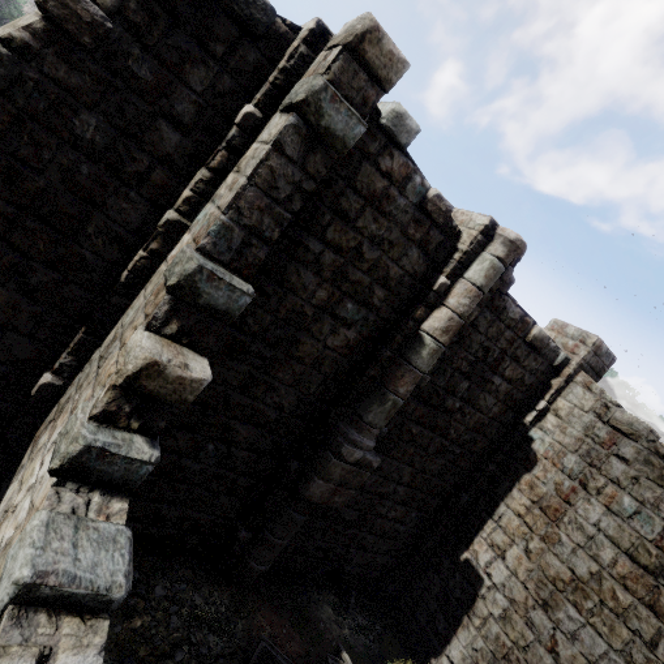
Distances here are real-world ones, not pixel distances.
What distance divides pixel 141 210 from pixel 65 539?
3782mm

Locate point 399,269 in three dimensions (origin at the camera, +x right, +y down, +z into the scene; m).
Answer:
(1.21, -1.14, 7.39)

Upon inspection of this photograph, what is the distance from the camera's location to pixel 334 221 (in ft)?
21.4

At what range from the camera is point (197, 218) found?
529 centimetres

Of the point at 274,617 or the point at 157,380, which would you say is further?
the point at 274,617

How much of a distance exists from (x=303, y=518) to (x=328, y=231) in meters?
5.37

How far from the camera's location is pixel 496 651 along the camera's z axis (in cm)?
888

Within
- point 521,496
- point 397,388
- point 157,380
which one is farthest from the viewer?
point 521,496

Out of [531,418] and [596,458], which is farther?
[531,418]

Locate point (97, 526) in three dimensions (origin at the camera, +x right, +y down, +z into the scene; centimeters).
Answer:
(-208, 171, 378)

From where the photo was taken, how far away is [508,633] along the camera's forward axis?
8868 mm

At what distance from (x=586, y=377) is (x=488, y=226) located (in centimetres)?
519

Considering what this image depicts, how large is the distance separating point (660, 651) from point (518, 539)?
2.74 metres

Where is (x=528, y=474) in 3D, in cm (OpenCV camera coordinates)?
(464, 330, 1000)

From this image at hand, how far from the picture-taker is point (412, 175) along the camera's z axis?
6749 millimetres

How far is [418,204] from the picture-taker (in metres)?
7.01

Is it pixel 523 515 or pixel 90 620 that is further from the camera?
pixel 523 515

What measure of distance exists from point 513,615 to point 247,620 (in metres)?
5.48

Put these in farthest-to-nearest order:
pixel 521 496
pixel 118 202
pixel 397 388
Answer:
pixel 521 496 → pixel 397 388 → pixel 118 202

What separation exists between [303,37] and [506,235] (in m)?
4.65

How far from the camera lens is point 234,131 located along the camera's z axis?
203 inches

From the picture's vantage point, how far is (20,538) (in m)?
3.51

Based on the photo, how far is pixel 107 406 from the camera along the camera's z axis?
4.20m
